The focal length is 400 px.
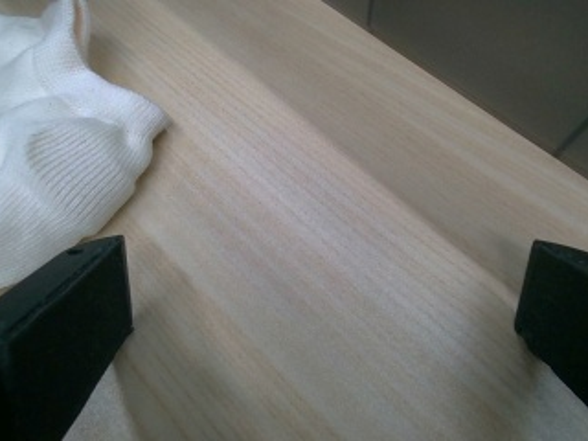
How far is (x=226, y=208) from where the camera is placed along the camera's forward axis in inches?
4.33

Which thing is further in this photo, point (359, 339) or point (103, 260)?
point (359, 339)

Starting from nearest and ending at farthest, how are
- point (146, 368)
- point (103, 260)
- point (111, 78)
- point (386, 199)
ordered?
point (103, 260) < point (146, 368) < point (386, 199) < point (111, 78)

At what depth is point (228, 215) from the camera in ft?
0.357

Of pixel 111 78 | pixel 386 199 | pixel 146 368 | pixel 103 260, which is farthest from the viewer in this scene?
pixel 111 78

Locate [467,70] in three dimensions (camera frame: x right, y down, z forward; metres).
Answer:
(0.053, -0.046, 0.122)

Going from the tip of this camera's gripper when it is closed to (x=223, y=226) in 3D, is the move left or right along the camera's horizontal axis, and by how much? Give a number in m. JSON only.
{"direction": "left", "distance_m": 0.025}

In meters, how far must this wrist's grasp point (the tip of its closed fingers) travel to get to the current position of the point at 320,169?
0.022

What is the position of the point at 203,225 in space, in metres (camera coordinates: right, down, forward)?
(-0.025, 0.001, 0.107)

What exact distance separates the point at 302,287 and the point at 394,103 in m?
0.068

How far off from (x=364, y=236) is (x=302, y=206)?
0.019 m

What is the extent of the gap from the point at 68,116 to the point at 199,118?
1.44 inches

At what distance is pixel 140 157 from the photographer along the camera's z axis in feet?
0.365

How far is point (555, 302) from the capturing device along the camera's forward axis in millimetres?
74

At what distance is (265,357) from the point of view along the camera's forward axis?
0.302 ft

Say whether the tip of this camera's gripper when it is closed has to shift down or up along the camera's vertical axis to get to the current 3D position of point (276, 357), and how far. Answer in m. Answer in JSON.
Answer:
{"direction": "down", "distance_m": 0.025}

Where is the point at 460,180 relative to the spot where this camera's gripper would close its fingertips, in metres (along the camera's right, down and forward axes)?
(0.042, -0.018, 0.003)

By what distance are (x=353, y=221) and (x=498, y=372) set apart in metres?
0.049

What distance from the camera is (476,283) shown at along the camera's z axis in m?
0.101

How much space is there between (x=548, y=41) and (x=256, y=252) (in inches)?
3.52

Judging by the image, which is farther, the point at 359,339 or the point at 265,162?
the point at 265,162

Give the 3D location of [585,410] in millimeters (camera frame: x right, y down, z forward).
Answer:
(64, 42, 89)

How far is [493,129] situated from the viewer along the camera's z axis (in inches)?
4.88

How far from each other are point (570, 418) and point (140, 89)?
0.480 feet

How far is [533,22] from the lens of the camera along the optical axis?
0.324ft

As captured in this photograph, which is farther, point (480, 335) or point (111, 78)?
point (111, 78)

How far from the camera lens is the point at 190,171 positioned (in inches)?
4.53
